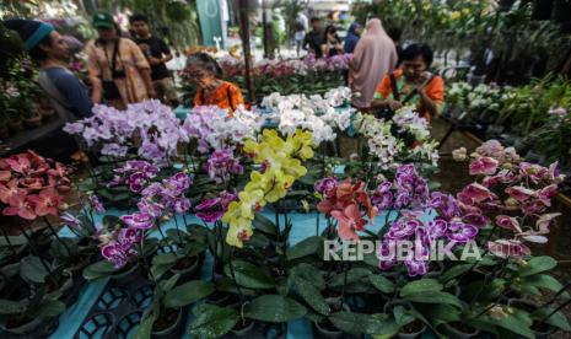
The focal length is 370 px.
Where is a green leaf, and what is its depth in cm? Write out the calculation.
Location: (359, 323)
Edges: (329, 318), (386, 327)
Size in pixels = sqrt((386 - 329)^2 + (327 - 318)^2) = 58 px
Actual size: about 17.5 cm
Distance from the camera = focal length * actual size / size in pixels = 370 * 17.5 / 58 = 111.6 cm
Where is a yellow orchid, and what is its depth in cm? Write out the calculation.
Location: (269, 179)
Edges: (226, 241), (299, 129)
Size in pixels = sqrt((299 - 226)^2 + (241 - 129)^2) = 134 px
Actual size: about 37.1 cm
Distance from the camera = focal length * actual size / size in pixels = 370 * 37.1 / 134 = 102.4 cm
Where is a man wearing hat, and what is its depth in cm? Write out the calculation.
Location: (117, 66)
Edges: (97, 12), (130, 102)
Size in pixels = sqrt((130 - 97)^2 + (102 - 12)^2) = 96 px
Actual size: about 78.4 cm
Distance from the camera = focal length * actual size / size in pixels = 370 * 78.4 / 96 = 302.2 cm
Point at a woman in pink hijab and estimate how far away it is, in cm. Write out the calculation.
Location: (371, 63)
Edges: (359, 107), (380, 20)
Size in pixels = sqrt((380 - 359)^2 + (107 - 20)^2) = 89 px
Actual size: about 83.3 cm
Distance from the camera = focal length * actual size / size in pixels = 370 * 83.3 / 89 = 346.3 cm
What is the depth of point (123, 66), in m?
3.020
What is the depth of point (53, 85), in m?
2.342
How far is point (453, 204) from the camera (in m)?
1.123
